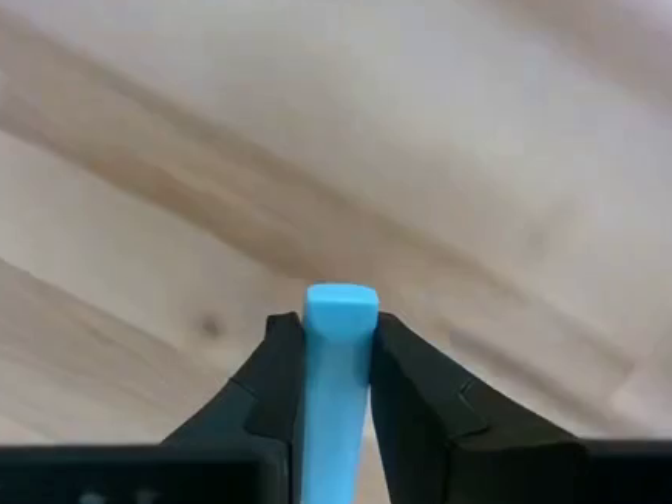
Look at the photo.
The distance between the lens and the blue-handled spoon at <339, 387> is 10.6 centimeters.
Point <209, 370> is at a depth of 14.5 centimeters.
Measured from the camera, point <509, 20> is 12.6 centimeters away.
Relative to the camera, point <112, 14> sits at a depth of 12.0 centimeters.
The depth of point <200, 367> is 14.5 centimeters.
